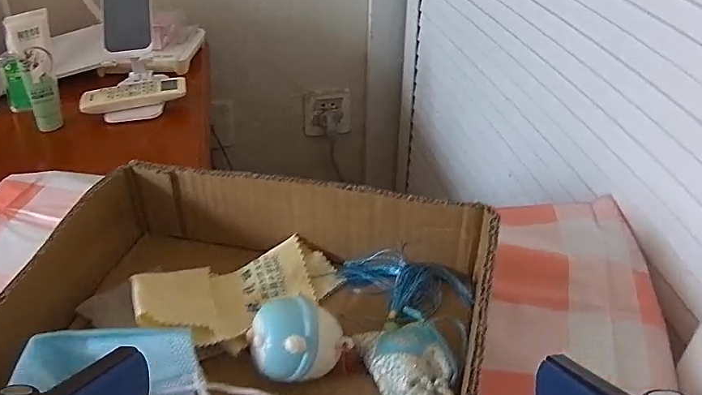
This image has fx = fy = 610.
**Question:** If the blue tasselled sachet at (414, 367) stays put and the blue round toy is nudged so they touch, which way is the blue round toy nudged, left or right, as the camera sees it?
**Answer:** right

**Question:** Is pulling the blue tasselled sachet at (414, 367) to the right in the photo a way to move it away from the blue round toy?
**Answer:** yes

